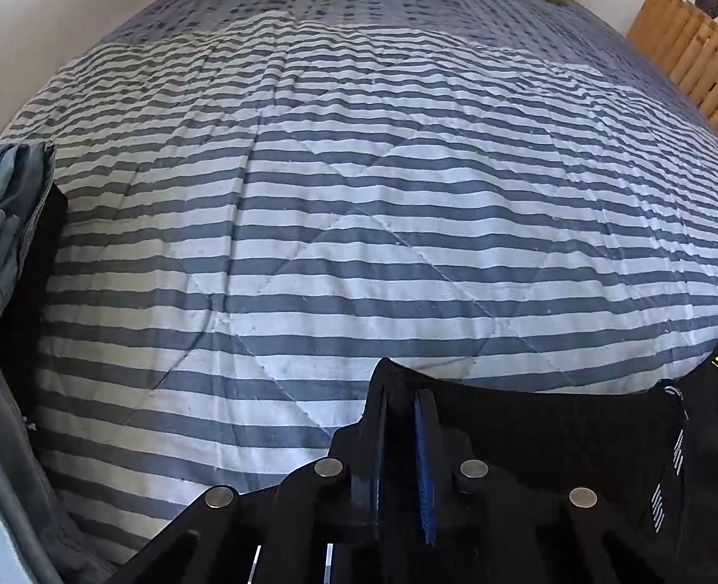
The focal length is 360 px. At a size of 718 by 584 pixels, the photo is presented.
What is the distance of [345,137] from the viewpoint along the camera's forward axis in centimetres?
24.4

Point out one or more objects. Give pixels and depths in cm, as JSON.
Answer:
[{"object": "striped quilt", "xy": [397, 170], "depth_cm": 23.1}]

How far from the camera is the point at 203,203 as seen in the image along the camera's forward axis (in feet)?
0.689

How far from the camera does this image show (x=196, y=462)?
143 mm

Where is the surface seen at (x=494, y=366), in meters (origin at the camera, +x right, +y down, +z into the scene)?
(0.070, 0.039, 0.174)

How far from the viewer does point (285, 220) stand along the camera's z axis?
207mm

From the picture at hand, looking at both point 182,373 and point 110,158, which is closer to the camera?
point 182,373

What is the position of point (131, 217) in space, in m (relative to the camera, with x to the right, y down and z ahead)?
(-0.156, -0.051, 0.203)

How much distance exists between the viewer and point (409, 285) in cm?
19.2

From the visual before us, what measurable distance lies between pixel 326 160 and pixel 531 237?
0.147 metres

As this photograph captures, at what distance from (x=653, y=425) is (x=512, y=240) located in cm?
14.7

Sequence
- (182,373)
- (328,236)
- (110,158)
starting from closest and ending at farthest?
1. (182,373)
2. (328,236)
3. (110,158)

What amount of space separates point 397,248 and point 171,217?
0.480 feet

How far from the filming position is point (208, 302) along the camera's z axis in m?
0.180

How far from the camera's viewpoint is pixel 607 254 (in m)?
0.214

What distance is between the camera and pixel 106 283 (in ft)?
0.593

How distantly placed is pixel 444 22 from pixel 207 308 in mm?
518

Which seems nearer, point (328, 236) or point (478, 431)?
point (478, 431)
